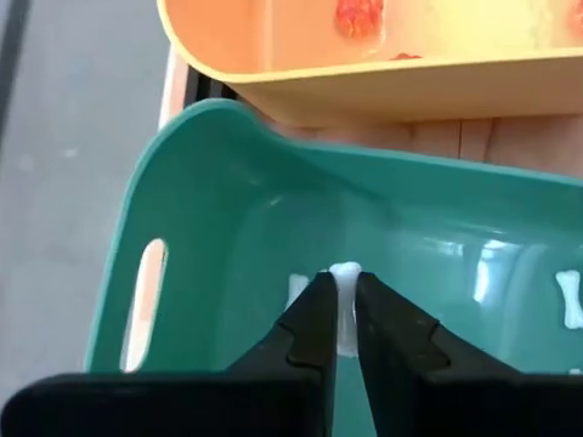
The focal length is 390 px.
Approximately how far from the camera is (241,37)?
7.36 inches

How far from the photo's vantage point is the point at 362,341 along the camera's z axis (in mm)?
91

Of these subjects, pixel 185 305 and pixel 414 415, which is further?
pixel 185 305

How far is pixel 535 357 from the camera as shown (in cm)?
16.4

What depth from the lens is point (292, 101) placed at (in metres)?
0.145

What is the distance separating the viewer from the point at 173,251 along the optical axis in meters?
0.151

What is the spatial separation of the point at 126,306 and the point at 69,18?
57.66 inches

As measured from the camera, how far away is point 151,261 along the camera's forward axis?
15.0 centimetres

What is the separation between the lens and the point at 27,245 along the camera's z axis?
3.898ft

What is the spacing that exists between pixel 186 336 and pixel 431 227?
11.9cm

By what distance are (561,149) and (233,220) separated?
6.17 inches

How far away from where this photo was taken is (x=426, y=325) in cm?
7.3

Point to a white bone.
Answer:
(343,295)

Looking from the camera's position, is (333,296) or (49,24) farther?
(49,24)

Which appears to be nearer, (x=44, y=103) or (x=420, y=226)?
(x=420, y=226)

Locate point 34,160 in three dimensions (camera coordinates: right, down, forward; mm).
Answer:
(-776, -174, 1221)

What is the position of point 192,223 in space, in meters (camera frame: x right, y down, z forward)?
(-0.039, 0.002, 0.157)

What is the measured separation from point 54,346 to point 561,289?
1.283 metres
